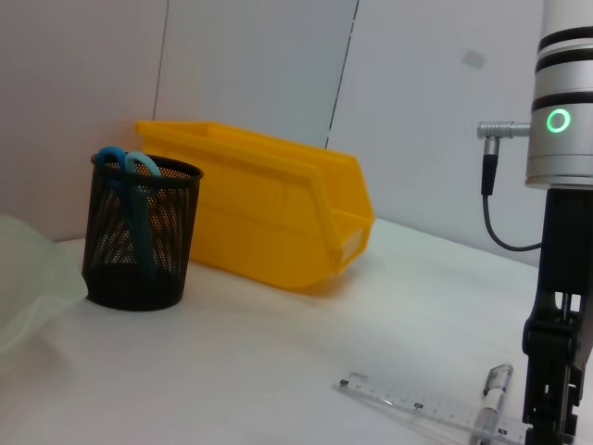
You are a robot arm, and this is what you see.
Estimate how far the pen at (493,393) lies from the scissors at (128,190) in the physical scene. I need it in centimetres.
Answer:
28.7 cm
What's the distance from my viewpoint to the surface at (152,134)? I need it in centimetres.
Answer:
52.2 cm
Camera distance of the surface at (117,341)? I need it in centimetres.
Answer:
37.5 cm
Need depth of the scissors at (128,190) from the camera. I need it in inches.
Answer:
15.6 in
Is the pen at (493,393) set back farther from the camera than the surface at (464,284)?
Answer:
No
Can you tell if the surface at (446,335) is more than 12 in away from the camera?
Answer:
Yes
